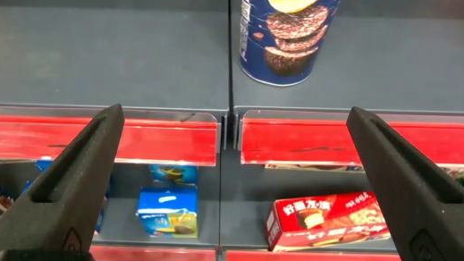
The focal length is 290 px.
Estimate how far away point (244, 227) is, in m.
0.58
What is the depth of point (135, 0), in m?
0.33
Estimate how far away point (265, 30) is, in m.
0.23
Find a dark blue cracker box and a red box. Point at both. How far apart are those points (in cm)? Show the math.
Dark blue cracker box: pixel (167, 208), depth ≈ 47.5 cm
Red box: pixel (322, 221), depth ≈ 49.4 cm
Gap across the image ≈ 26.2 cm
Depth gap = 49.4 − 47.5 = 1.9 cm
Distance = √(gap across the image² + depth gap²) = √(26.2² + 1.9²) = 26.3 cm
